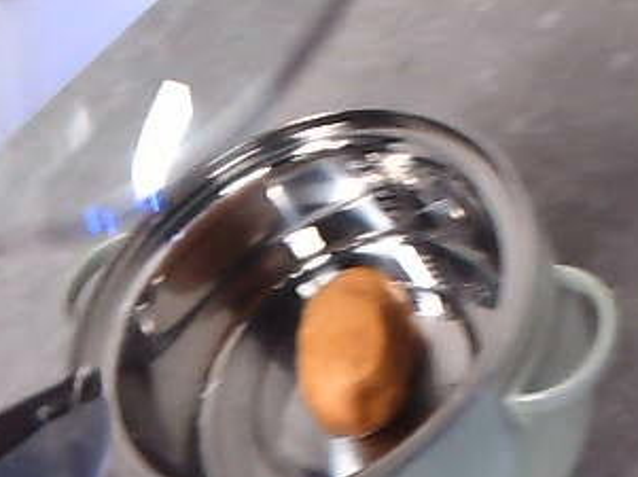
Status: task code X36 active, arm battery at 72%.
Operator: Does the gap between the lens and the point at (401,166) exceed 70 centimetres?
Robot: no
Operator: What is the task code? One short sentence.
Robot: The task code is X36.
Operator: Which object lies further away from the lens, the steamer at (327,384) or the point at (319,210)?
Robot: Looks like the point at (319,210).
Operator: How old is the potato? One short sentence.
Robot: I can't tell its age from the photo.
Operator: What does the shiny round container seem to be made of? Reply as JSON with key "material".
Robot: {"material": "metal"}
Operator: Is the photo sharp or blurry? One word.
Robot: Blurry
